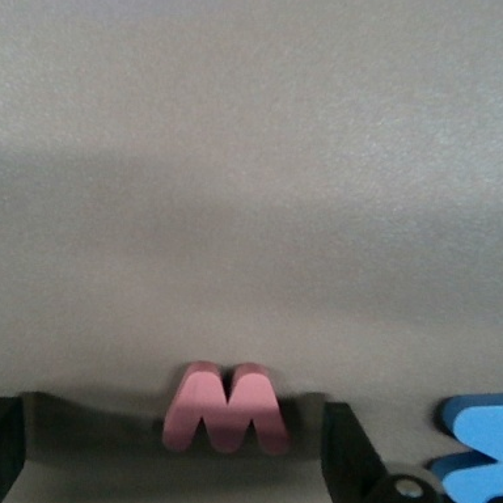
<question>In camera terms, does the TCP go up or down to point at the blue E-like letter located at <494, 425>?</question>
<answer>up</answer>
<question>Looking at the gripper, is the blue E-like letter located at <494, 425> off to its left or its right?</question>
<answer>right</answer>
